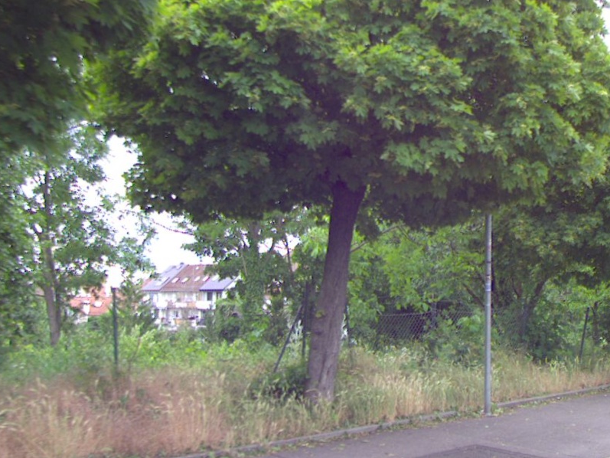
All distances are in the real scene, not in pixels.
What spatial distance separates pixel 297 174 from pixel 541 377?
583 cm

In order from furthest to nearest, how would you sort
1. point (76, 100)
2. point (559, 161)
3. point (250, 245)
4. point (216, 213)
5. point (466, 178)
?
1. point (250, 245)
2. point (216, 213)
3. point (466, 178)
4. point (559, 161)
5. point (76, 100)

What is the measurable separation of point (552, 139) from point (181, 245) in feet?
71.2

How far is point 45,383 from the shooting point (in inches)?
287

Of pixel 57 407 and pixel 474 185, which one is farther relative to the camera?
pixel 474 185

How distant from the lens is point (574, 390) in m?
11.4

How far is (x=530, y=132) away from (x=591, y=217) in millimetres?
5215

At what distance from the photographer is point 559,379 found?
1157cm

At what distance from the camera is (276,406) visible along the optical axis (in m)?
8.60

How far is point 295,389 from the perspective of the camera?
9.05 metres

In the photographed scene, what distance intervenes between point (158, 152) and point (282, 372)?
309cm

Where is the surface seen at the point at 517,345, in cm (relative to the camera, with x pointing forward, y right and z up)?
(1295, 364, -191)

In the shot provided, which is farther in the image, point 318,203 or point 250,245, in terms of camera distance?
point 250,245

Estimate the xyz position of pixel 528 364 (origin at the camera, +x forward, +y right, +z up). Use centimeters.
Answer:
(1219, 362, -212)

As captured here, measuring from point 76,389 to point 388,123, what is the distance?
12.7 feet

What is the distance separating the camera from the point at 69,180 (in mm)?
20446

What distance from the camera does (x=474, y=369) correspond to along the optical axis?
35.6ft

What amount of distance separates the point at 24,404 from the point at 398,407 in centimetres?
445

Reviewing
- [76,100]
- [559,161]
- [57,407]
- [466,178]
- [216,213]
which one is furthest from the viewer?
[216,213]

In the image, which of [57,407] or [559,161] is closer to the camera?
[57,407]

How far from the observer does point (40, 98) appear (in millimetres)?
4828

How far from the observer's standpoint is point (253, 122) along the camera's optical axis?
690cm

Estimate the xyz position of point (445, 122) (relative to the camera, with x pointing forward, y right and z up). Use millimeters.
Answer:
(6488, 1177, 858)
